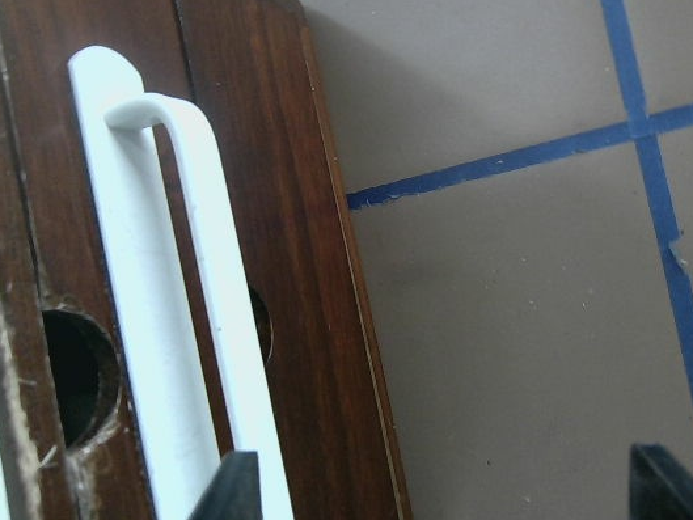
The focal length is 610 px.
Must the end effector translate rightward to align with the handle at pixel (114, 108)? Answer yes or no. No.
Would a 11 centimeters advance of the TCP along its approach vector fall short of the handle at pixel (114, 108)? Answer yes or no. No.
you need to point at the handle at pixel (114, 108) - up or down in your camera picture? Up.
